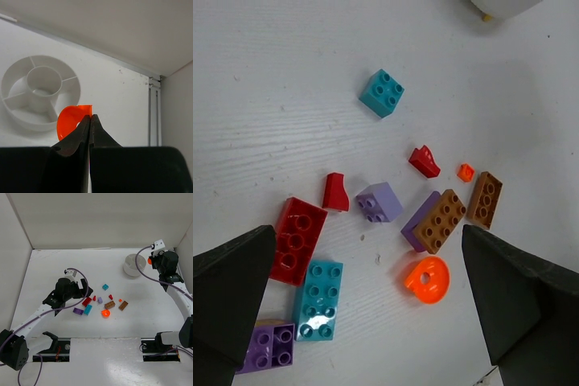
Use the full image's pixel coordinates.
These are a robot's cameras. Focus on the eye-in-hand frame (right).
farther from camera (the purple brick located at <269, 347> vs the lilac brick located at <379, 201>) - the lilac brick
nearer to lens (the teal brick located at <318, 299> / the brown brick located at <441, 221>) - the teal brick
spatial distance the spot at pixel <354, 265> to the purple brick located at <269, 347> - 10 cm
the small teal cube located at <382, 91> depth (from camera) - 30 cm
